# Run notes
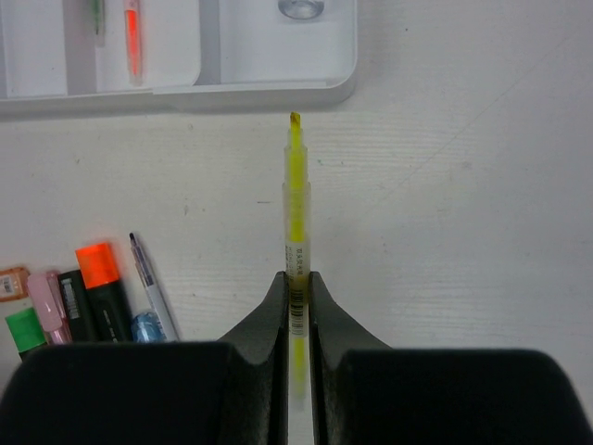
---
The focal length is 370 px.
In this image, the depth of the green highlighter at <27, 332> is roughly 29.9 cm.
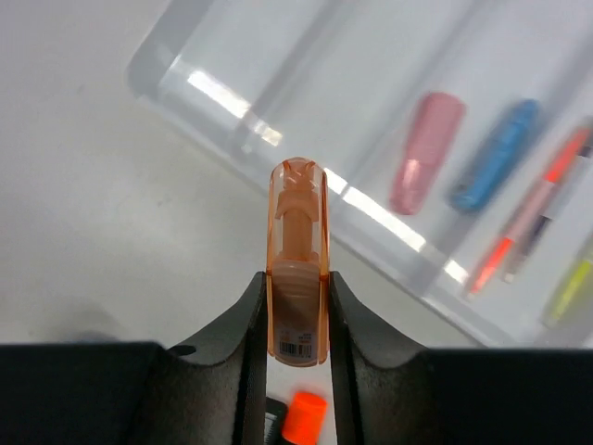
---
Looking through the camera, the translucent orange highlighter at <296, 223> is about 13.5 cm away.
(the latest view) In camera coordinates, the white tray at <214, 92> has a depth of 25.5 cm.
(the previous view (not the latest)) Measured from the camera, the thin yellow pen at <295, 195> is 13.2 cm away.
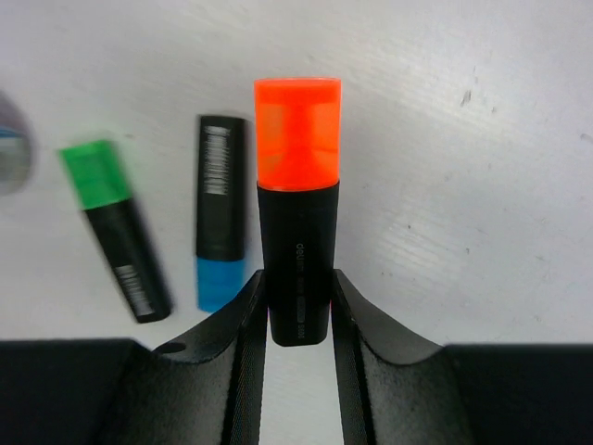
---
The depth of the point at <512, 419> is 3.0 cm.
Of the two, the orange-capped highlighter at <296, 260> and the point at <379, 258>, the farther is the point at <379, 258>.
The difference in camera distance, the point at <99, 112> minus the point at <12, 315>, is -4.3 cm.
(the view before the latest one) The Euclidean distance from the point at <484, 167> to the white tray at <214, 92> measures 19.4 cm.
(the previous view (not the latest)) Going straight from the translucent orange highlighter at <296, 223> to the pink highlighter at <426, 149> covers 14.7 cm.
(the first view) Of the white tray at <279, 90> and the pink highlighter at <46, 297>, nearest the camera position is the white tray.
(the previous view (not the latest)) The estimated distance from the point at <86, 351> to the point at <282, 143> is 23.3 cm.
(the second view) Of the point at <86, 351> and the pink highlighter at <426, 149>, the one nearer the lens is the point at <86, 351>.
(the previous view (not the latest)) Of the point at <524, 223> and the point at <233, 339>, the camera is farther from the point at <524, 223>.
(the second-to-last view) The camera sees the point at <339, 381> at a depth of 9.7 cm.
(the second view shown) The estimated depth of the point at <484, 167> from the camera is 25.0 cm.
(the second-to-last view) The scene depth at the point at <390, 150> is 25.3 cm.
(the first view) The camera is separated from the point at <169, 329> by 29.4 cm.
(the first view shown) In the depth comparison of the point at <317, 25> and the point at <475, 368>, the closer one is the point at <475, 368>.
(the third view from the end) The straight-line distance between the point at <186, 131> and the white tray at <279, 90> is 8.9 cm.
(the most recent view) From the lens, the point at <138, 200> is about 20.0 cm away.
